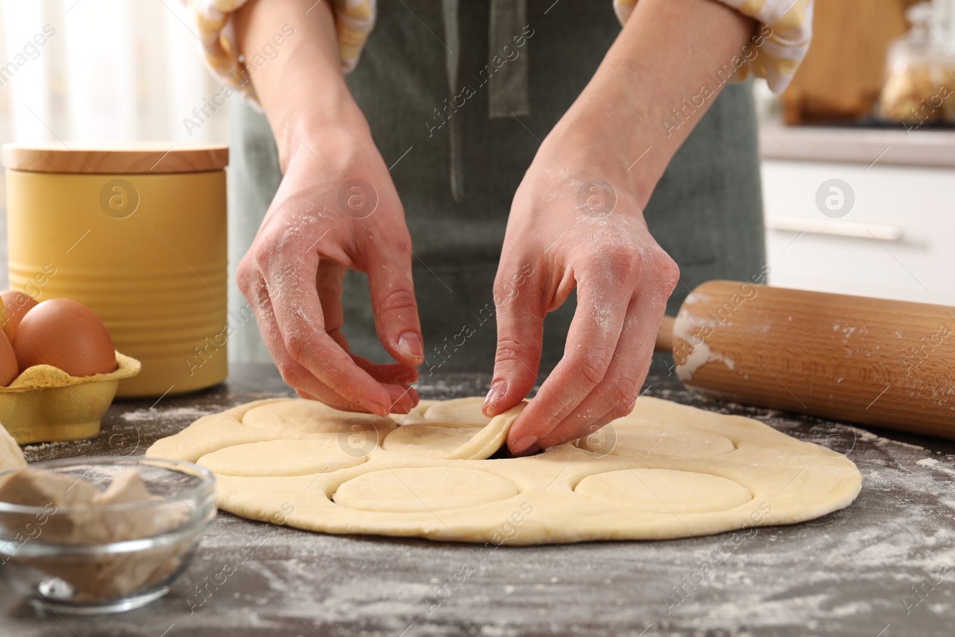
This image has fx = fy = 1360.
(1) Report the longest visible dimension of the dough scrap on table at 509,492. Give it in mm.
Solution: Around 357 mm, longest side.
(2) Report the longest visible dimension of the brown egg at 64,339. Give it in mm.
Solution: Roughly 54 mm at its longest.
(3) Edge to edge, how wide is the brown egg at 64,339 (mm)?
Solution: Around 37 mm, I'd say.
